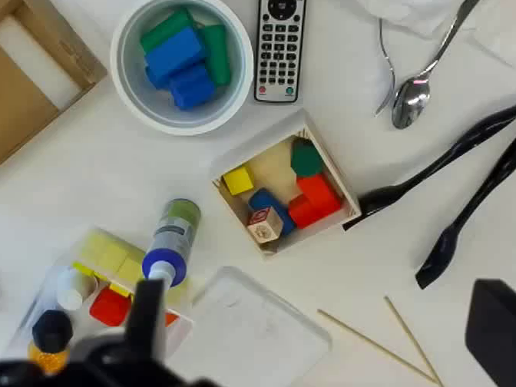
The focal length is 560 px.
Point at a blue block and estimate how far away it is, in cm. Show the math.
Location: (183, 51)
Opposite edges: (152, 72), (199, 40)
Span in the image = √((199 − 152)² + (72 − 40)²) = 57 px
True span ≈ 6.3 cm
Distance from the camera = focal length × true span ÷ span in the image = 560 × 6.3 ÷ 57 = 61.9 cm
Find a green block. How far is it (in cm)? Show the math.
Location: (176, 22)
Opposite edges: (141, 43), (189, 14)
Span in the image = √((189 − 141)² + (43 − 14)²) = 56 px
True span ≈ 6.2 cm
Distance from the camera = focal length × true span ÷ span in the image = 560 × 6.2 ÷ 56 = 62.0 cm
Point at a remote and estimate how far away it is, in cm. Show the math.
Location: (278, 74)
Opposite edges: (258, 28), (302, 31)
Span in the image = √((302 − 258)² + (31 − 28)²) = 44 px
True span ≈ 4.9 cm
Distance from the camera = focal length × true span ÷ span in the image = 560 × 4.9 ÷ 44 = 62.4 cm
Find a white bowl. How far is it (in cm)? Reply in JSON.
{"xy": [148, 101], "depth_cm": 67.4}
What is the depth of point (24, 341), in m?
0.892
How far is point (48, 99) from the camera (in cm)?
70.3
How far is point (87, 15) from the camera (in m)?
0.638
